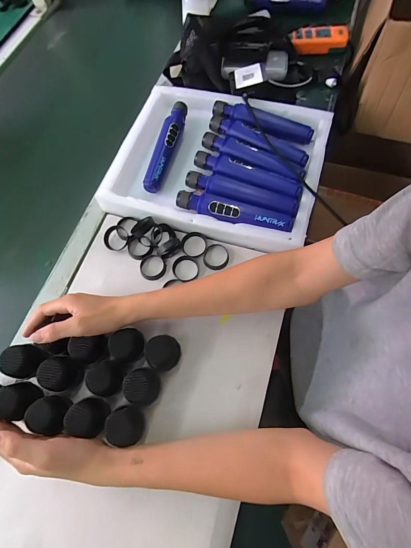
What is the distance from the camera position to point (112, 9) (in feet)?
2.815

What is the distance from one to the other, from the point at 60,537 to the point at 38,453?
0.143 metres

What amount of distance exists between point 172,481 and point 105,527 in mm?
120

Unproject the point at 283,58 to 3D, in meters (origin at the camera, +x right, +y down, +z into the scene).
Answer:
(0.170, -0.468, 0.630)

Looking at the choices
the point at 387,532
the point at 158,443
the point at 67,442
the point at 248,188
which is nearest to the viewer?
the point at 387,532

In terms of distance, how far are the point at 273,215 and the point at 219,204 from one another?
8.6cm

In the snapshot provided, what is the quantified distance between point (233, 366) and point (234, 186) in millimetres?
286

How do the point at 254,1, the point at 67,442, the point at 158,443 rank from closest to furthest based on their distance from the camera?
the point at 67,442 < the point at 158,443 < the point at 254,1

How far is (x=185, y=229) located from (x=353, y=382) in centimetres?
34.7

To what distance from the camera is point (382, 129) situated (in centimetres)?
65.0

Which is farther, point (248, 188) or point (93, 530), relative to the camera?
point (248, 188)

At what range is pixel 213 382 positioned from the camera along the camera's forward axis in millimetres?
417

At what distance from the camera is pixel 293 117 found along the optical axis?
0.546 m

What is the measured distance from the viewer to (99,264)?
488 mm

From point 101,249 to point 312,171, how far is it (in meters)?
0.383

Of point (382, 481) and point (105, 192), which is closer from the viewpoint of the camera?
point (382, 481)

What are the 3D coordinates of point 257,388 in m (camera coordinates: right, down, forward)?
(0.072, 0.159, 0.405)

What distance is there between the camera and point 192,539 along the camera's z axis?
1.139 feet

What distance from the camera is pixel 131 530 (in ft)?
1.156

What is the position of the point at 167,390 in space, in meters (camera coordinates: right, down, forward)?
(-0.055, 0.167, 0.414)

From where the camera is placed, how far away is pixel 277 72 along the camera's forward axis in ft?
2.018

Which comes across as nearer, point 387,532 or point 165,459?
point 387,532

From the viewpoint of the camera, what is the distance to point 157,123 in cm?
61.5
